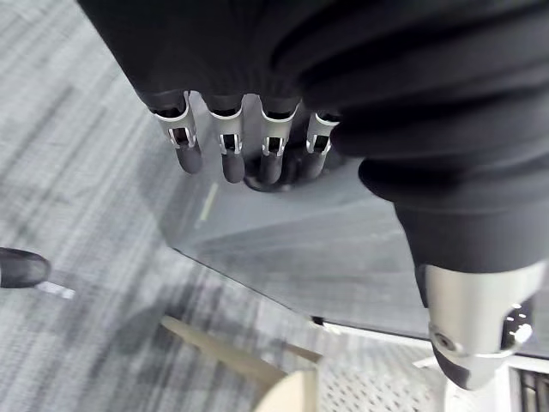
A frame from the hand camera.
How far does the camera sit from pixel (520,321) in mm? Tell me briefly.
116 mm.
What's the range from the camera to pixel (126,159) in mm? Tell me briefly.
Around 600 mm.
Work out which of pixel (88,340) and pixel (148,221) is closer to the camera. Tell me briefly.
Pixel (88,340) is closest.
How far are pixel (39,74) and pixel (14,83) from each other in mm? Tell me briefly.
Roughly 48 mm in a straight line.
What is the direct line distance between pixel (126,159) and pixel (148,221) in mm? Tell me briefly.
~150 mm
